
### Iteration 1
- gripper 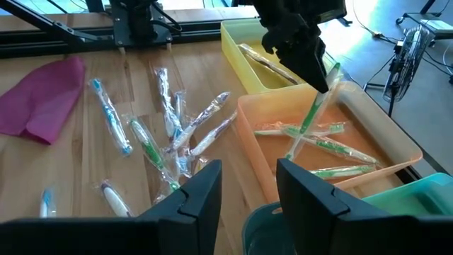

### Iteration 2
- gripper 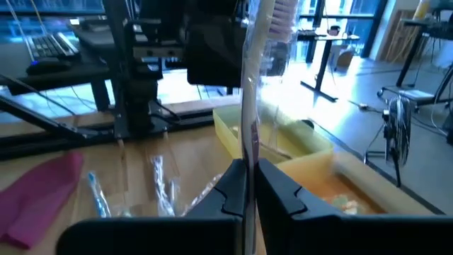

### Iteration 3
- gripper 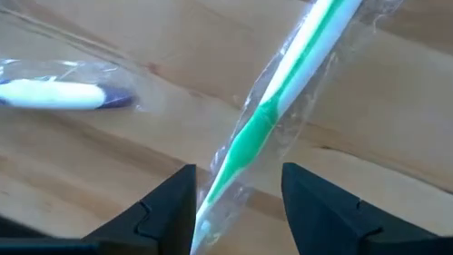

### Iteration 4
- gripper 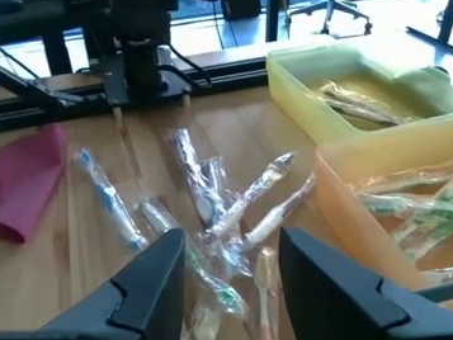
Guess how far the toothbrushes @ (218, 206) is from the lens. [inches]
approx. 16.3 inches
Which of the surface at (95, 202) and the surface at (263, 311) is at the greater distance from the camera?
the surface at (95, 202)
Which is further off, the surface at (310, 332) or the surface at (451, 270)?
the surface at (451, 270)
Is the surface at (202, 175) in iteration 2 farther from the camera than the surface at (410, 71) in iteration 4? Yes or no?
no
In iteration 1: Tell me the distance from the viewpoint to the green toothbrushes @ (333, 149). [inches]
approx. 15.9 inches
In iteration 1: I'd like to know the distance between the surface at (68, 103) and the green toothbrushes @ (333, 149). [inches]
approx. 18.7 inches
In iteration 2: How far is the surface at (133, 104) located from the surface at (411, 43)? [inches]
approx. 227.7 inches
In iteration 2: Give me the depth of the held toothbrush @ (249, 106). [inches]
approx. 3.8 inches
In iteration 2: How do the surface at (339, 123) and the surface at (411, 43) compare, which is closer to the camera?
the surface at (339, 123)
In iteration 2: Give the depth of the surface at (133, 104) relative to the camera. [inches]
approx. 21.2 inches
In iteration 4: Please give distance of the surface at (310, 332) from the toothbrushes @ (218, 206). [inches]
approx. 12.9 inches
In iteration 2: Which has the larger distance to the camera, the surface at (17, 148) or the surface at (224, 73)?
the surface at (17, 148)
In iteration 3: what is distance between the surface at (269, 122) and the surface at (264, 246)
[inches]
approx. 3.1 inches
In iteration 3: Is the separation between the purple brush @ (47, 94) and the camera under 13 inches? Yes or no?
yes
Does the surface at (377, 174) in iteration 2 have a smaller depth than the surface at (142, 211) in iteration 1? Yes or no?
no
